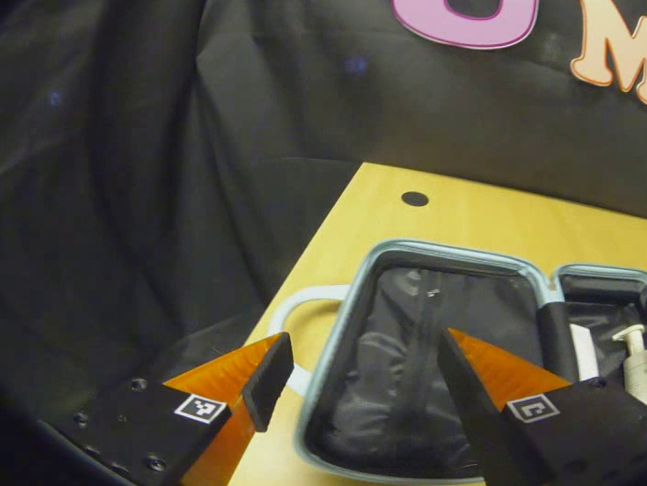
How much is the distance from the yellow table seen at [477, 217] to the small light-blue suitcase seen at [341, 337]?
approx. 40.0 centimetres
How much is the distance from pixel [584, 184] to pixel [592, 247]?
approx. 20.3 centimetres
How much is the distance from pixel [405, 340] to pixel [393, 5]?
approx. 61.4 centimetres
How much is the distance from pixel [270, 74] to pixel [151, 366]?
approx. 96.6 centimetres
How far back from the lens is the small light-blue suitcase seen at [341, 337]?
approx. 24.7 centimetres
